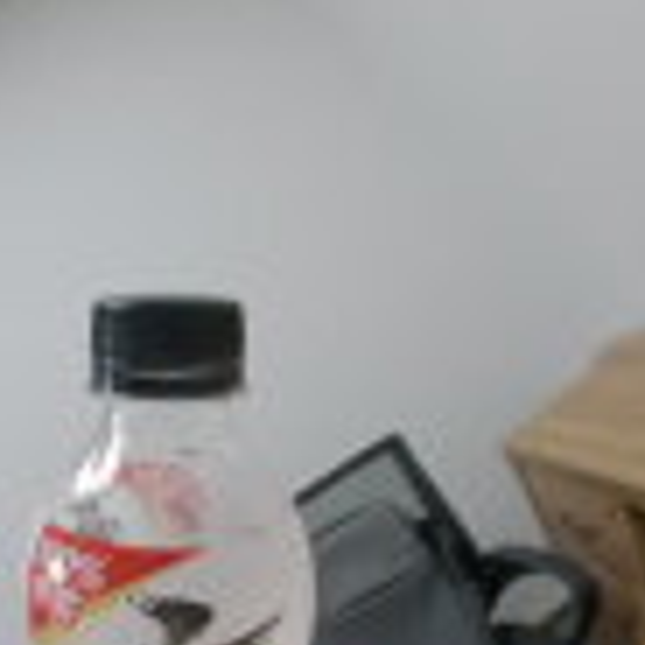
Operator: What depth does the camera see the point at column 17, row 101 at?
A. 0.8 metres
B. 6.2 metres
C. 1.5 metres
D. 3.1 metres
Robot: C. 1.5 metres
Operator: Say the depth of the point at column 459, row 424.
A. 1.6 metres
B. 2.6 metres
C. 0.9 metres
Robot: A. 1.6 metres
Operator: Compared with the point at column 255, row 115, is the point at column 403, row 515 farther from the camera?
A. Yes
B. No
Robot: B. No
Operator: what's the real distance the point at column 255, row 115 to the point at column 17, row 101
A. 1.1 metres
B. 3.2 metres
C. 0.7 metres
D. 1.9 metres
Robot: C. 0.7 metres
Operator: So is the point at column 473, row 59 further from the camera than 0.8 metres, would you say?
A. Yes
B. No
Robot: A. Yes
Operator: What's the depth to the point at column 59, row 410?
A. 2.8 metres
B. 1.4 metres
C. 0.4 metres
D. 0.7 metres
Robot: B. 1.4 metres
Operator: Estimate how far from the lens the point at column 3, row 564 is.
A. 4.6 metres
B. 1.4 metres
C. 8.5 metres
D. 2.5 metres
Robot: B. 1.4 metres
